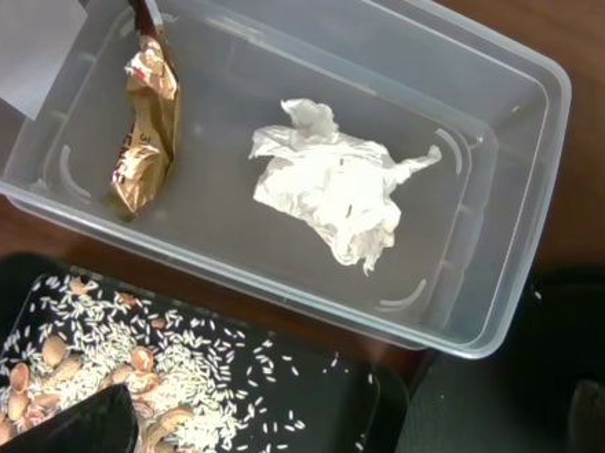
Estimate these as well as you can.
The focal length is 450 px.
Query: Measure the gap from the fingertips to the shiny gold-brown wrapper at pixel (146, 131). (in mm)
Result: Something like 264 mm.
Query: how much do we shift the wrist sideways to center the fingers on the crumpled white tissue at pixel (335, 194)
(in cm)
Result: Around 1.4 cm left.
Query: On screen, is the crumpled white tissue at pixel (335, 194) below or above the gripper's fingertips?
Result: The crumpled white tissue at pixel (335, 194) appears above the gripper's fingertips in the image.
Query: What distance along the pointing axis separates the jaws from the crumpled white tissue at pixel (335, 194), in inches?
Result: Close to 8.4 in.
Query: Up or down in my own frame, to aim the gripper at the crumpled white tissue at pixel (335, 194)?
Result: Go down.
